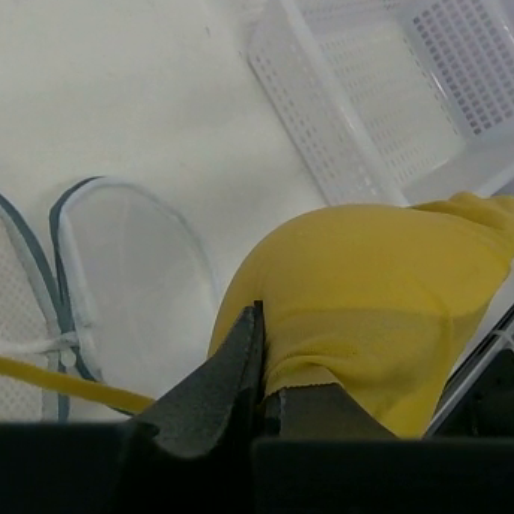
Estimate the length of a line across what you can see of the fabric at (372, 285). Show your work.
Actual size ≈ 5.9 cm
Edges: (272, 231), (469, 337)
Size in the image = √((469 − 272)² + (337 − 231)²) = 224 px
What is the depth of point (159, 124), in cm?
46.7
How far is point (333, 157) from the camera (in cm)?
50.3
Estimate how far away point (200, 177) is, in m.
0.475
